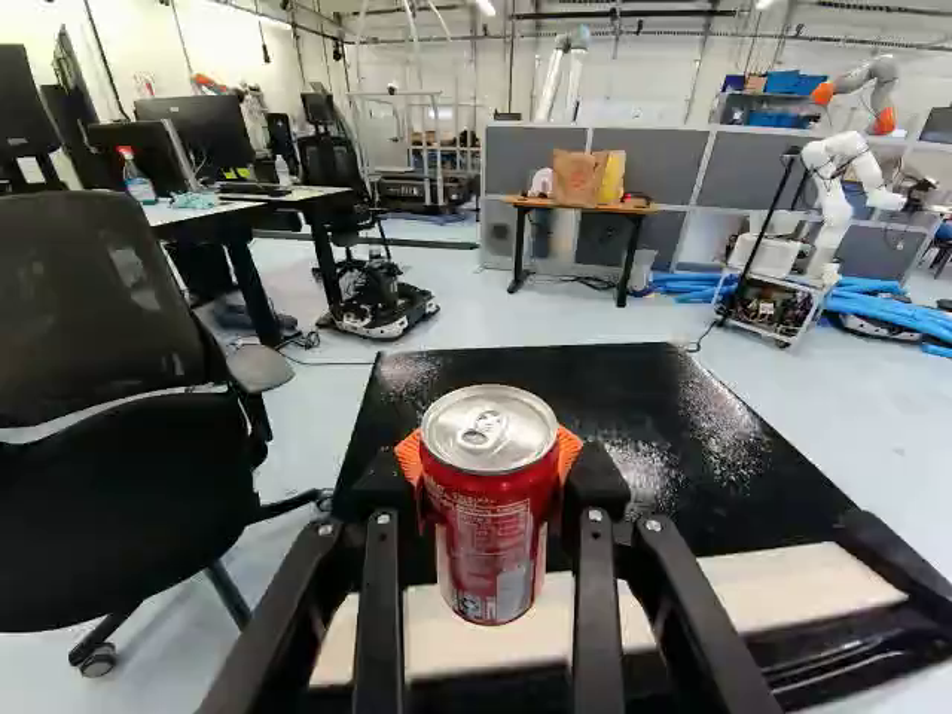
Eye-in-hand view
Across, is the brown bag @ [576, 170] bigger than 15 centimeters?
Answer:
Yes
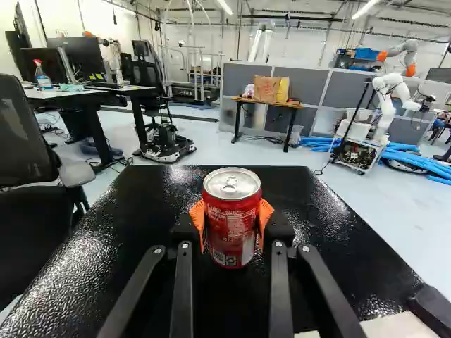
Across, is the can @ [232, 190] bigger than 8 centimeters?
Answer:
No
